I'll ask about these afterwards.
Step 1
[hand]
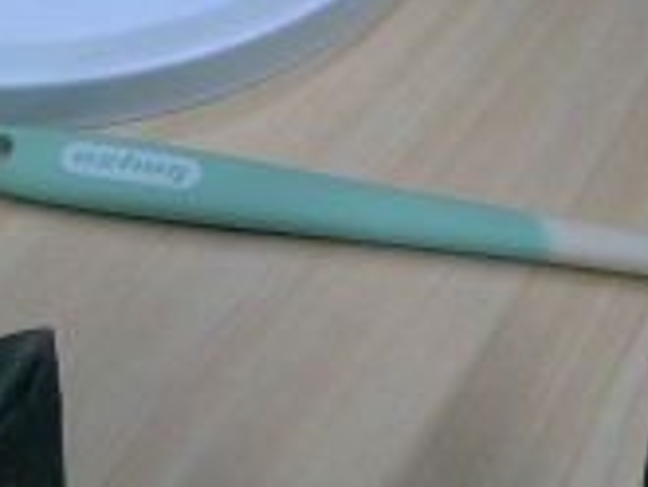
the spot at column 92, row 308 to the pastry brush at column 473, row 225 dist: 6.9 centimetres.
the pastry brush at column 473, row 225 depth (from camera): 15.7 centimetres.
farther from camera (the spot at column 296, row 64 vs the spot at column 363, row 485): The spot at column 296, row 64.
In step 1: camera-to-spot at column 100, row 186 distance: 14.9 centimetres.
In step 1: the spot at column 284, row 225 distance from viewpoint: 15.3 centimetres.
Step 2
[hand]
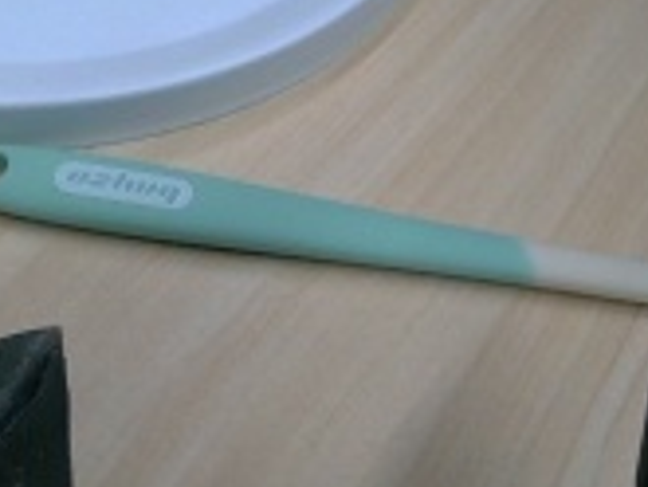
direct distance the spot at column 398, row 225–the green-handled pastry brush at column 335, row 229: 1.2 centimetres.
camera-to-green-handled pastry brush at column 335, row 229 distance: 15.7 centimetres.
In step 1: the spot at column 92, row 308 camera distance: 14.3 centimetres.
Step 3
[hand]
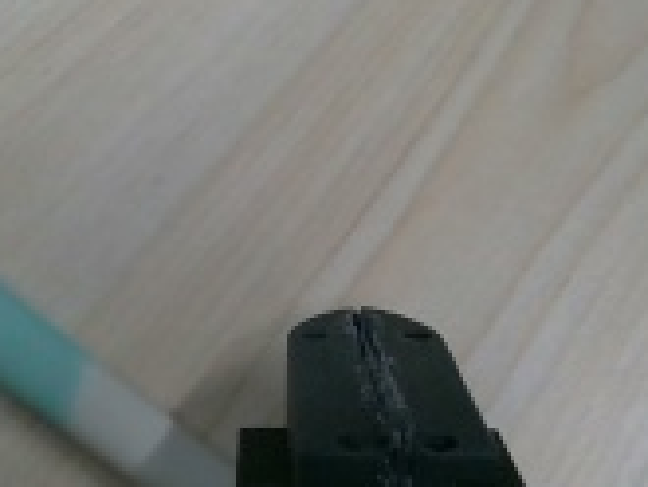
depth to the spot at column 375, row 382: 8.7 centimetres.
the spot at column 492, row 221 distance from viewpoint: 13.0 centimetres.
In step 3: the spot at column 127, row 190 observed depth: 12.1 centimetres.
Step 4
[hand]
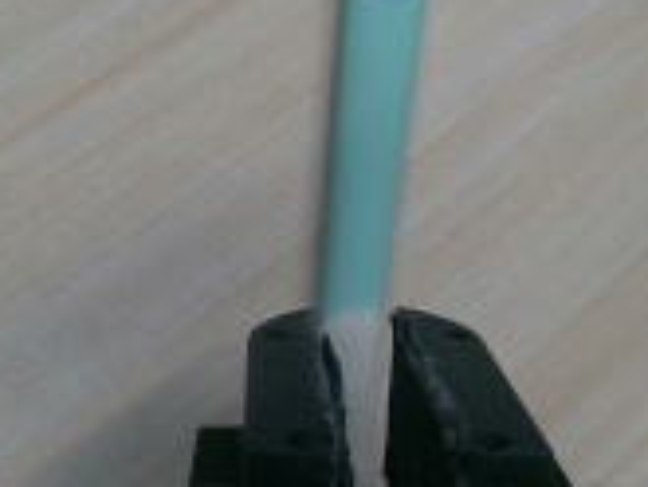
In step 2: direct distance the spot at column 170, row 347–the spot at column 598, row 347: 7.9 centimetres.
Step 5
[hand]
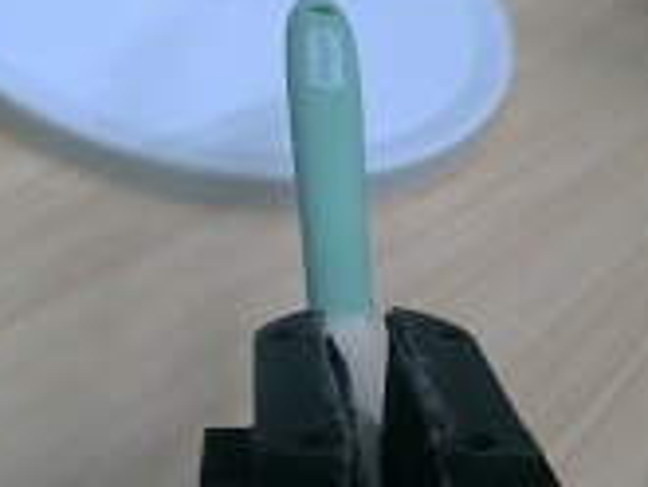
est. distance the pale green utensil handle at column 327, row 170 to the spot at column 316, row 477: 5.5 centimetres.
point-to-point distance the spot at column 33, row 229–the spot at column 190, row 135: 5.1 centimetres.
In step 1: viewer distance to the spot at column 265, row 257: 15.4 centimetres.
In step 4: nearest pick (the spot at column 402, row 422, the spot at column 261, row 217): The spot at column 402, row 422.
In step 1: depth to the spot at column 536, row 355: 15.1 centimetres.
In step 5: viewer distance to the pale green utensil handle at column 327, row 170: 12.3 centimetres.
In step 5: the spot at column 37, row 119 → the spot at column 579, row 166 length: 17.5 centimetres.
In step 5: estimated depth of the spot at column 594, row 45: 35.2 centimetres.
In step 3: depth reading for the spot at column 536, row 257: 12.9 centimetres.
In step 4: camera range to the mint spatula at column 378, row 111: 15.1 centimetres.
